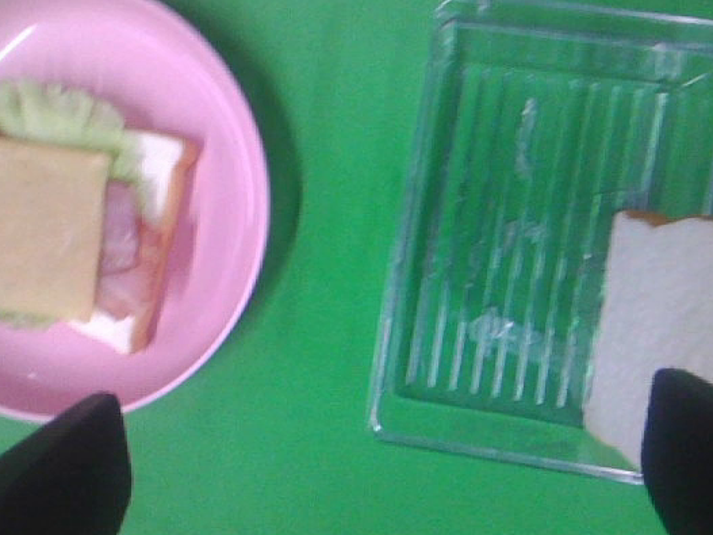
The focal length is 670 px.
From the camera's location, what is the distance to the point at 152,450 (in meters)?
0.372

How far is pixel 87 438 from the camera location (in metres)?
0.106

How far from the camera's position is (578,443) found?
35.1cm

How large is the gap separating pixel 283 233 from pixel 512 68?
144 millimetres

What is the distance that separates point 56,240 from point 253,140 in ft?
0.351

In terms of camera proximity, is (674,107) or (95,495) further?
(674,107)

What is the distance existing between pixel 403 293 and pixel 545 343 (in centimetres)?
7.7

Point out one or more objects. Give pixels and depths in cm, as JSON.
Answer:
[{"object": "bread slice", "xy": [700, 325], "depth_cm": 24.6}]

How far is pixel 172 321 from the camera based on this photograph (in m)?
0.358

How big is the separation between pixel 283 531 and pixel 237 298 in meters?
0.133

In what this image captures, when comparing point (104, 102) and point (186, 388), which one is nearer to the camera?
point (104, 102)

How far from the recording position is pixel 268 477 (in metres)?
0.368

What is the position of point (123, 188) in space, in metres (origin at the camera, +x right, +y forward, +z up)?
(-0.113, 0.334, 0.038)

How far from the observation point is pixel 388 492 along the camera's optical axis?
363mm

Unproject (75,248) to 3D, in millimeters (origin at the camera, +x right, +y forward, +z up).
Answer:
(-136, 334, 9)

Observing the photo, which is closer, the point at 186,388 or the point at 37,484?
the point at 37,484

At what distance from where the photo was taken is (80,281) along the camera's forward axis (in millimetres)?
337

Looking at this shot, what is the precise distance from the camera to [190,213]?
354 mm
